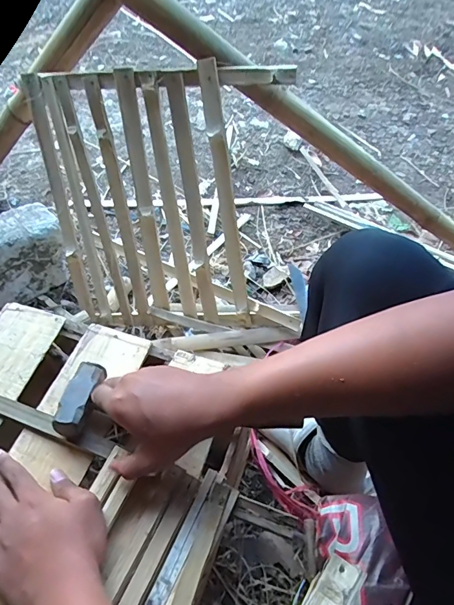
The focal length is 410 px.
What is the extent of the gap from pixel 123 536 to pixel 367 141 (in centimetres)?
133.8

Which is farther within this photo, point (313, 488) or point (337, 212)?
point (337, 212)

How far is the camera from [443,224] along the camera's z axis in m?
0.852

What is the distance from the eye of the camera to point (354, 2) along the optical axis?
201.2 cm

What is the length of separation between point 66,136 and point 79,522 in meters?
0.643

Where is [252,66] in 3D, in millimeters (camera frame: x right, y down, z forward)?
(39, -355, 614)

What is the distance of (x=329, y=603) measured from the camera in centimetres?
36.7

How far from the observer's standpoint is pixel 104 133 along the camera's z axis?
0.720 metres

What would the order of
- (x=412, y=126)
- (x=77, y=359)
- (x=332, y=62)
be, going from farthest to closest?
1. (x=332, y=62)
2. (x=412, y=126)
3. (x=77, y=359)

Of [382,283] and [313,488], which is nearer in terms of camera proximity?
[382,283]

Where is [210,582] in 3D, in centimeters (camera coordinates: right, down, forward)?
(-2.7, 46.4, 67.6)

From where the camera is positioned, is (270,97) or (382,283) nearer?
(382,283)

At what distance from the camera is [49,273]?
0.926 m

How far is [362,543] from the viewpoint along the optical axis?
510 millimetres

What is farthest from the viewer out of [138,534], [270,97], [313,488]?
[313,488]

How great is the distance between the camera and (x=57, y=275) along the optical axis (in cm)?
95.3

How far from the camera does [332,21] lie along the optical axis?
6.187ft

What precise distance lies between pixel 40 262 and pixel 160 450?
0.648 meters

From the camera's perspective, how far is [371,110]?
141.6cm

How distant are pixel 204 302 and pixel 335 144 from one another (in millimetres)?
399

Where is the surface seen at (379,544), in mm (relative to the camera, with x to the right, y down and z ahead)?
(188, 298, 502)

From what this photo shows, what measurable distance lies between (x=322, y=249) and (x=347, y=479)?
0.608 meters

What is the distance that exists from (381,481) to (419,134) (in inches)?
50.83
